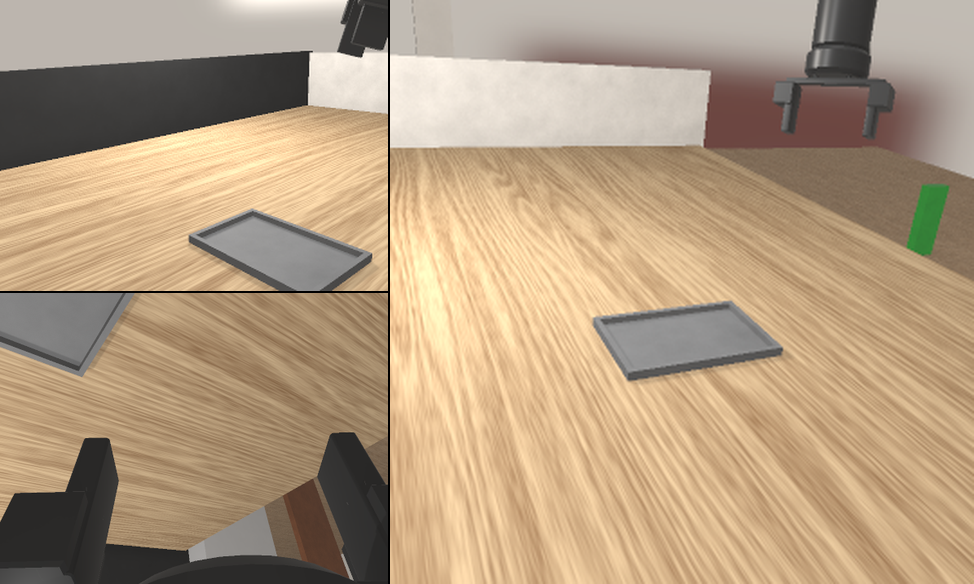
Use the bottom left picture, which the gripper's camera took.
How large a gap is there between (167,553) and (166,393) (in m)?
0.657

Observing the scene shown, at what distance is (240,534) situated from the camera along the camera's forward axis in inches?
85.97

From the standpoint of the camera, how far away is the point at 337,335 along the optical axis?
1.348ft

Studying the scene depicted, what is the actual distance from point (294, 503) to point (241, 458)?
171.1 centimetres

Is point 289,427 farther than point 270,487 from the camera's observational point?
No

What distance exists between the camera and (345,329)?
1.329 ft

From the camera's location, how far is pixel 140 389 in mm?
445

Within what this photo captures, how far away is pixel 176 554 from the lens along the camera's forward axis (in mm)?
1002

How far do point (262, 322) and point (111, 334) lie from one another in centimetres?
16.8

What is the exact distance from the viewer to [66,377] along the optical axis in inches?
16.24

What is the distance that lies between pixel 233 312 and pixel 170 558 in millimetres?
788

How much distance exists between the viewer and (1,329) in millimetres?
346

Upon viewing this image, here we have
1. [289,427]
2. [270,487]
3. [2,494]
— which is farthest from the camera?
[270,487]

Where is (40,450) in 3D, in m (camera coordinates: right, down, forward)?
(-0.235, 0.019, 0.526)

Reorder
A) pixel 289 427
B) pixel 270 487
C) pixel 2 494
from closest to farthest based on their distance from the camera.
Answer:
pixel 289 427, pixel 2 494, pixel 270 487

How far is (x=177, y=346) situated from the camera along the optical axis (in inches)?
15.55

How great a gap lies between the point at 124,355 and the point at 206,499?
17.08 inches

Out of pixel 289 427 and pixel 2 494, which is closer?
pixel 289 427

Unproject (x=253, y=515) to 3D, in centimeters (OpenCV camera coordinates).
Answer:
(40.6, 53.2, 235.2)

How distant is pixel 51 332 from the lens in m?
0.356

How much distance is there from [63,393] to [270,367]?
0.266 metres

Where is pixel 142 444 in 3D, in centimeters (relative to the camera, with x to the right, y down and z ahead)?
(-8.3, 1.0, 54.8)
